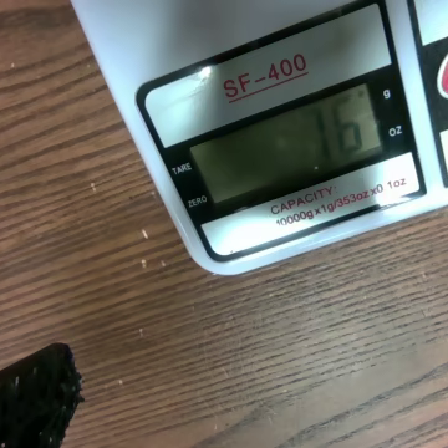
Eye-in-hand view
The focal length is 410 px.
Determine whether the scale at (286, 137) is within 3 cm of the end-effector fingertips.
No.
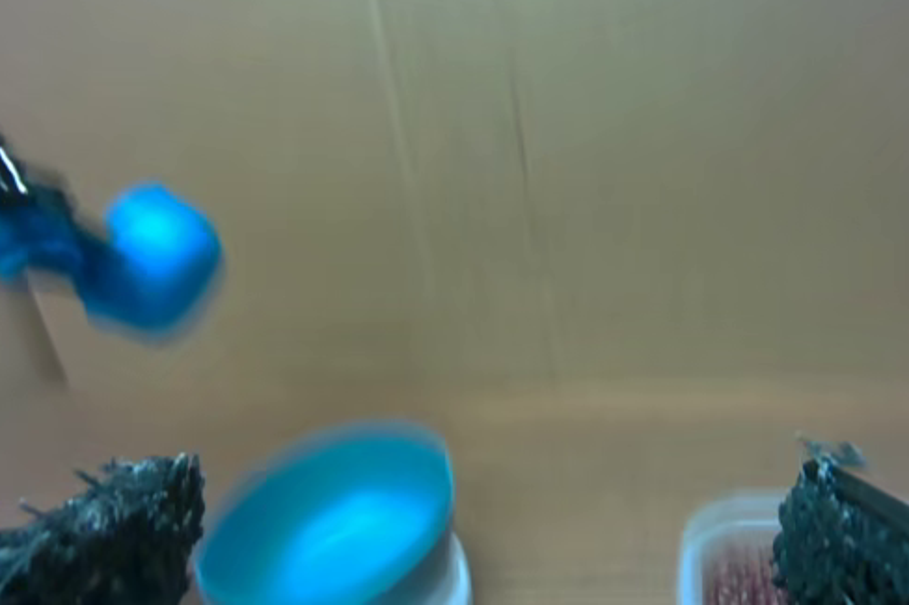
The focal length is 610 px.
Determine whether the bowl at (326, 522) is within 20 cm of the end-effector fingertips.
No.
